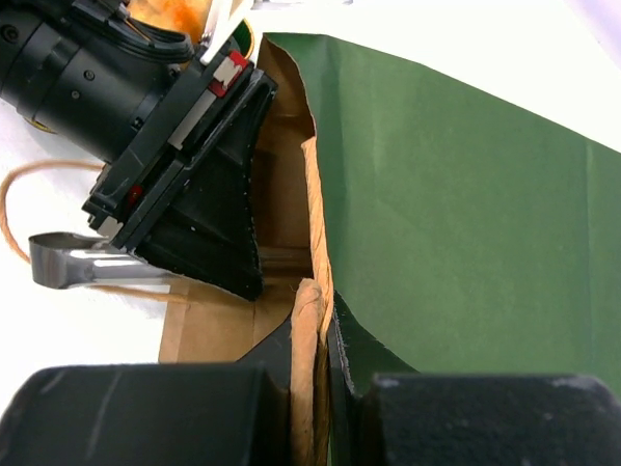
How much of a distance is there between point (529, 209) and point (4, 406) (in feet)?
1.254

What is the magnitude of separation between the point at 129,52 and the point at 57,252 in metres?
0.099

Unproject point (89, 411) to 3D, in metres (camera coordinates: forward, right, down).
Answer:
(0.031, -0.016, 0.013)

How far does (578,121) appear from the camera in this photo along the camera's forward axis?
430 mm

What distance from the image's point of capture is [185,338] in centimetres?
24.5

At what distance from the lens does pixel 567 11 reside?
0.463 metres

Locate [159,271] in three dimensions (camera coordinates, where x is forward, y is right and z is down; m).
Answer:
(0.218, -0.080, 0.020)

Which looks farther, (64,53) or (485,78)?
(485,78)

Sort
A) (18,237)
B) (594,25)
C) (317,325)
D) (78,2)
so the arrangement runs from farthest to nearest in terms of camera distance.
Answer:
(594,25), (18,237), (78,2), (317,325)

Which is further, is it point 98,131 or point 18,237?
point 18,237

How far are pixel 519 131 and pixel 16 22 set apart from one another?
304 millimetres

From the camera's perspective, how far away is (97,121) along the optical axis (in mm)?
168

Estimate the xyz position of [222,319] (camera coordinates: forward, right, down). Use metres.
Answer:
(0.246, -0.052, 0.051)

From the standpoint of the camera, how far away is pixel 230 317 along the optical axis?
9.69 inches

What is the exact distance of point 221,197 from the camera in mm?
194

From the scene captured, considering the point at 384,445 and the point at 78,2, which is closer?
the point at 384,445

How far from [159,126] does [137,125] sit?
0.044 ft

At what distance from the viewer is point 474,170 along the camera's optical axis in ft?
0.933

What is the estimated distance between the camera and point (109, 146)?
172 mm

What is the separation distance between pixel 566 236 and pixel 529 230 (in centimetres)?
3.6

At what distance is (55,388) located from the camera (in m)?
0.032

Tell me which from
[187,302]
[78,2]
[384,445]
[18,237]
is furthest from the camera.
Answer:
[18,237]

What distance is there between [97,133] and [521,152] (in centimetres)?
27.8
